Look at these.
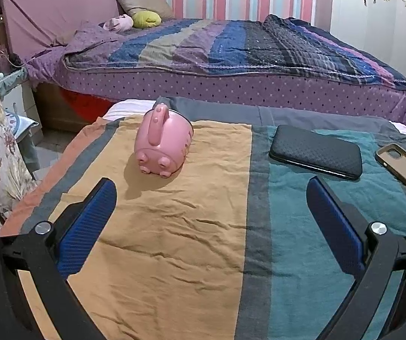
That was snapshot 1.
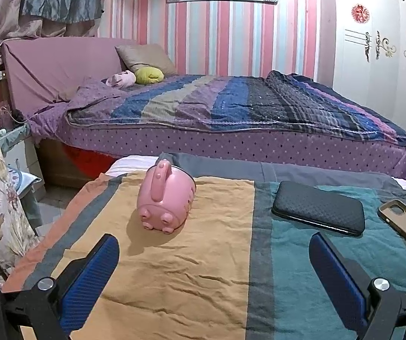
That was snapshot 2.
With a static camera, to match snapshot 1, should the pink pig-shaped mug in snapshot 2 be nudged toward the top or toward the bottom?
toward the top
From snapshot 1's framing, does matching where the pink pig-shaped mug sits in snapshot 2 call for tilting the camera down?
no
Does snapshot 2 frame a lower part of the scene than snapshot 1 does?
no
